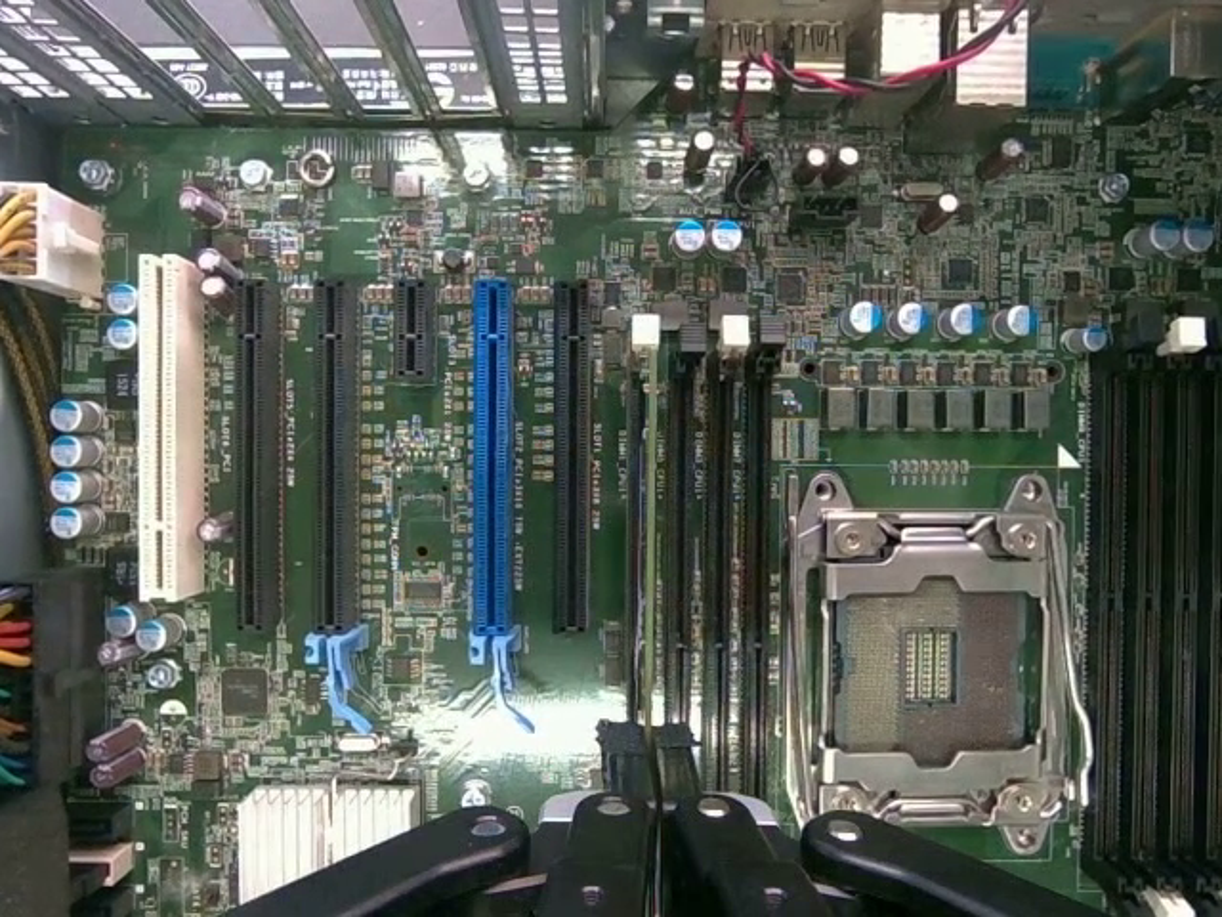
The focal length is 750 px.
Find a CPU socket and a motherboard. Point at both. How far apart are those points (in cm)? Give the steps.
CPU socket: pixel (927, 635), depth ~ 19.9 cm
Motherboard: pixel (554, 438), depth ~ 19.7 cm
Gap across the image ~ 11.2 cm
Depth gap = 19.9 - 19.7 = 0.2 cm
Total distance = sqrt(gap across the image**2 + depth gap**2) = sqrt(11.2**2 + 0.2**2) = 11.2 cm
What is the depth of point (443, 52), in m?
0.16
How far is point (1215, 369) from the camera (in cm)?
19.8
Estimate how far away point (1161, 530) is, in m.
0.20
